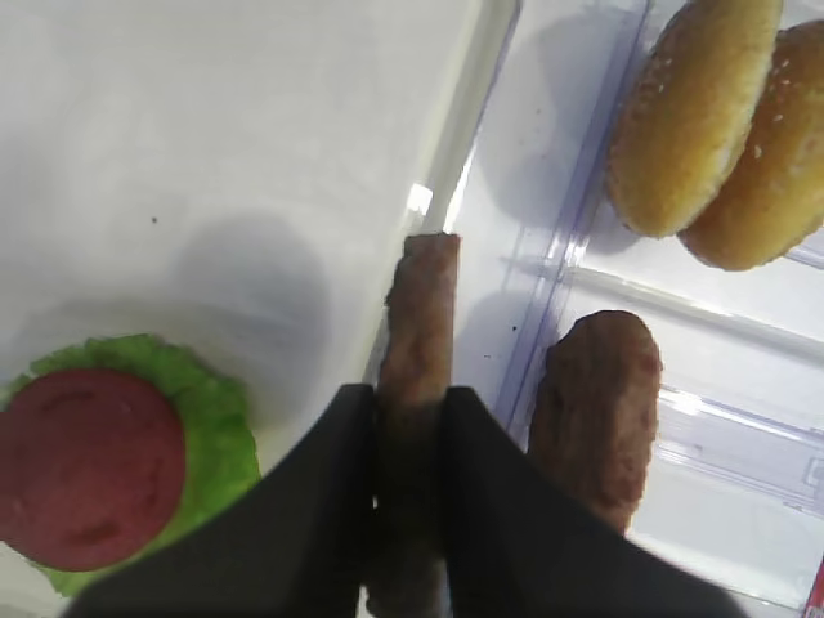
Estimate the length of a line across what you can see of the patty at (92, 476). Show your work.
True size ≈ 8.3 cm
Endpoints: (92, 370), (92, 569)
Size in the image = 569 − 370 = 199 px
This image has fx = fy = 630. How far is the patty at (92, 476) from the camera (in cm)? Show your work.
Distance = focal length × true size / size in the image = 630 × 8.3 / 199 = 26.3 cm
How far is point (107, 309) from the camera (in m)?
0.29
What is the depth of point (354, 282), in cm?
28.7
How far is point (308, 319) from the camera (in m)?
0.29
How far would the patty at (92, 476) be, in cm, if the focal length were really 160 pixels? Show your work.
Distance = focal length × true size / size in the image = 160 × 8.3 / 199 = 6.7 cm
